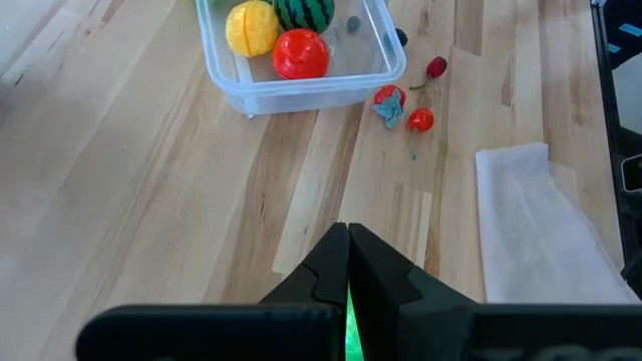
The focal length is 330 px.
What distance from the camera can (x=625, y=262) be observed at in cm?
34.3

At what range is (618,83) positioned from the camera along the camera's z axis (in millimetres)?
453

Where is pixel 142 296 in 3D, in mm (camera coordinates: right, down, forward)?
(-132, 83, 235)

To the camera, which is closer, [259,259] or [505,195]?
[259,259]

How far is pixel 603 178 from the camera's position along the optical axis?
380 mm

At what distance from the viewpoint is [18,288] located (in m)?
0.22

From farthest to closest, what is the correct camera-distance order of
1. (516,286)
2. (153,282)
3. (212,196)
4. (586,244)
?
(586,244)
(516,286)
(212,196)
(153,282)

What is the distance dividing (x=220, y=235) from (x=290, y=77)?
158mm

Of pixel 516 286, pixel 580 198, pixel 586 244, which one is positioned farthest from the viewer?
pixel 580 198

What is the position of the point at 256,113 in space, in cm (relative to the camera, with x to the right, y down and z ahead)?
(-6.3, -6.5, 30.6)

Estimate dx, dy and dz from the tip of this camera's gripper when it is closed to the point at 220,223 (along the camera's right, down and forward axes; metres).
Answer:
(-0.095, 0.014, 0.156)

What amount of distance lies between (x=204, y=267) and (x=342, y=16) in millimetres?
312

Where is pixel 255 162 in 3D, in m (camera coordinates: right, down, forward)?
(-0.061, -0.018, 0.290)

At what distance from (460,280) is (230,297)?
0.665 ft

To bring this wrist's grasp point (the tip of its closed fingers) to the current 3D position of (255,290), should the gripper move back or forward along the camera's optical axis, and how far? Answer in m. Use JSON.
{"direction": "forward", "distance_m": 0.144}

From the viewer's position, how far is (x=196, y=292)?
24.4 cm

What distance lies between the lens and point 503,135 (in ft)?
1.21

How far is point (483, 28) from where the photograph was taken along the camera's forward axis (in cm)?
42.8

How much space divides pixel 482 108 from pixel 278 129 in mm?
240

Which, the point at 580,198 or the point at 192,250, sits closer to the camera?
the point at 192,250

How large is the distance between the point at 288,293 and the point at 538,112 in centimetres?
44.2

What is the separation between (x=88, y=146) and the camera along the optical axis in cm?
26.3

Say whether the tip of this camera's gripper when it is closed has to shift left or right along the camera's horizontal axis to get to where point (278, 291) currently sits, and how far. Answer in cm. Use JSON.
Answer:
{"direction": "left", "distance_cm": 1.9}

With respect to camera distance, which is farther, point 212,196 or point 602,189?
point 602,189

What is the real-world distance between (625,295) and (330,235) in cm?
38.0

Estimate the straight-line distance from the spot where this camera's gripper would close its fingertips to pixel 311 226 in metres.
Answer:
0.17

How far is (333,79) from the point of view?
0.26 meters
